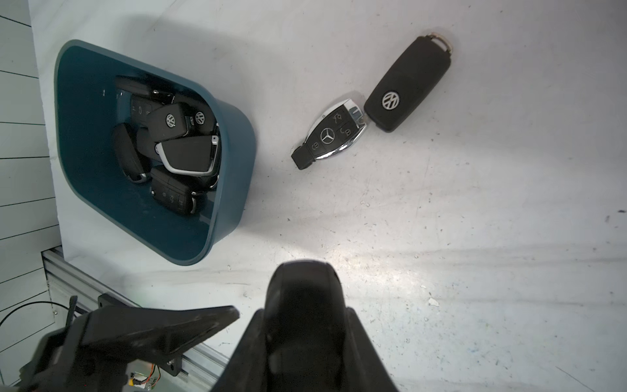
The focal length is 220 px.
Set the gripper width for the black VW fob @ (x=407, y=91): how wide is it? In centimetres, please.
3 cm
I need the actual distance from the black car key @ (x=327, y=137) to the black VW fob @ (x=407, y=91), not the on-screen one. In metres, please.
0.07 m
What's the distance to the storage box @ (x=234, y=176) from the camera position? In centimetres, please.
20 cm
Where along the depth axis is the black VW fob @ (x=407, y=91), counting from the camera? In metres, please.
0.17 m
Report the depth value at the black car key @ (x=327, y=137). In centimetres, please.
20 cm
